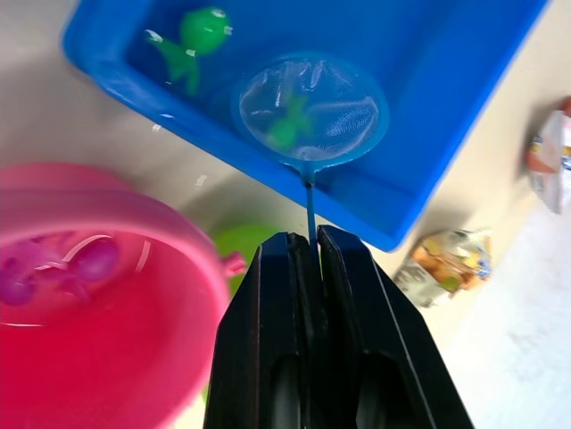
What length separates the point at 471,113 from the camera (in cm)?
21.5

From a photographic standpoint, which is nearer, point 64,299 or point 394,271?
point 64,299

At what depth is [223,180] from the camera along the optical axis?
22.6 centimetres

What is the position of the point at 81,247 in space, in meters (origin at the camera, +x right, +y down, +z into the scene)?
(-0.103, 0.018, 0.176)

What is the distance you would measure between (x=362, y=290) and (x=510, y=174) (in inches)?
19.65

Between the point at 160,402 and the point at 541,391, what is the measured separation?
66.9 centimetres

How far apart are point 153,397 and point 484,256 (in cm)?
36.4

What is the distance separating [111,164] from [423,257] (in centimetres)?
33.8

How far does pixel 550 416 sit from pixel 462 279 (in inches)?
15.09

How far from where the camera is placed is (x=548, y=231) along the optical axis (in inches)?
23.13

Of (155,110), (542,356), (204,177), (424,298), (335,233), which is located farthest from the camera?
(542,356)

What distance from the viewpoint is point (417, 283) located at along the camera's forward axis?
1.296 feet

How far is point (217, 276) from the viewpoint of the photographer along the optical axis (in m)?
0.13

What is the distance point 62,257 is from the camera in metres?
0.17

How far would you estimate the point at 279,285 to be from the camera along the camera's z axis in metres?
0.07

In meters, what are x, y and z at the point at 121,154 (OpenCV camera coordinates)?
(-0.085, -0.030, 0.181)

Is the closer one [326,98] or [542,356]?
[326,98]

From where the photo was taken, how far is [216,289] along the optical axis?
0.14 m

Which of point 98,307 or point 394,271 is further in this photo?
point 394,271

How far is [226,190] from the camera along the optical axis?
230mm

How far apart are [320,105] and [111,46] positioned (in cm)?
9.3

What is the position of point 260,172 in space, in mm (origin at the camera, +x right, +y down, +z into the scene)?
(-11, -17, 158)

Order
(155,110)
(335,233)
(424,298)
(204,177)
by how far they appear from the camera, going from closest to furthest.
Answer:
(335,233)
(155,110)
(204,177)
(424,298)
